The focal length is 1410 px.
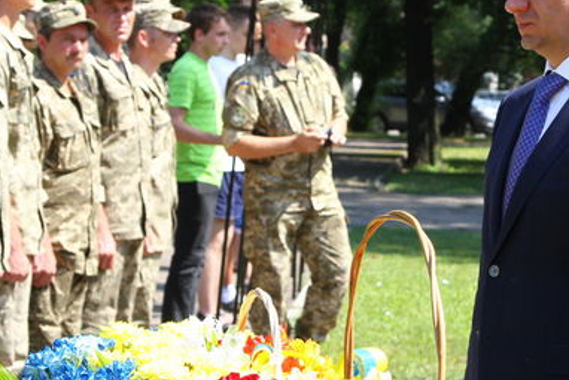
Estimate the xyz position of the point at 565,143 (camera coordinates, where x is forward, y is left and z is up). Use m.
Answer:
(3.41, -0.68, 0.11)

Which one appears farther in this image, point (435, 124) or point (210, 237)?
point (435, 124)

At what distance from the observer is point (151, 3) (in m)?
8.68

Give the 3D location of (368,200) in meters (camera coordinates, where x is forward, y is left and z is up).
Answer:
(21.24, -1.27, -0.16)

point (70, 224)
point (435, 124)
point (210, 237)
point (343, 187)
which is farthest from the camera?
point (435, 124)

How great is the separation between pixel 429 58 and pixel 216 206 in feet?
57.6

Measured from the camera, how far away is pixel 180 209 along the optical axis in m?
9.70

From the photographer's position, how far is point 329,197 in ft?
27.1

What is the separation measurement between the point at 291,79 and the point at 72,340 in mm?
5450

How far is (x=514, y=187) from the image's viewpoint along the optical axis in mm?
3494

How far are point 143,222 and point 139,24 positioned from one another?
1435mm

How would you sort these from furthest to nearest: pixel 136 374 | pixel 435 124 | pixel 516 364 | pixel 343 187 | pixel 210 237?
1. pixel 435 124
2. pixel 343 187
3. pixel 210 237
4. pixel 516 364
5. pixel 136 374

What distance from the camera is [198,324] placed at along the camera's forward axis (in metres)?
2.86

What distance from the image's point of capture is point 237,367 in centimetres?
262

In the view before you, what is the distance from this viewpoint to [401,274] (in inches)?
537

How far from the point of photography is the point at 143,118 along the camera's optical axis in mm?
7755

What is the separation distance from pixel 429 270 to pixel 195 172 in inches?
286

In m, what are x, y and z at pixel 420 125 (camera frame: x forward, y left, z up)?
(27.69, -2.69, 1.26)

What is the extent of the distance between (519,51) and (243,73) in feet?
85.7

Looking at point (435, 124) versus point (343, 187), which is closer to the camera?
point (343, 187)

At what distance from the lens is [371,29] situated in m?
37.2

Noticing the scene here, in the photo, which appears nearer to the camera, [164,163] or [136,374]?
[136,374]

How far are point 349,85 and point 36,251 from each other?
149 feet
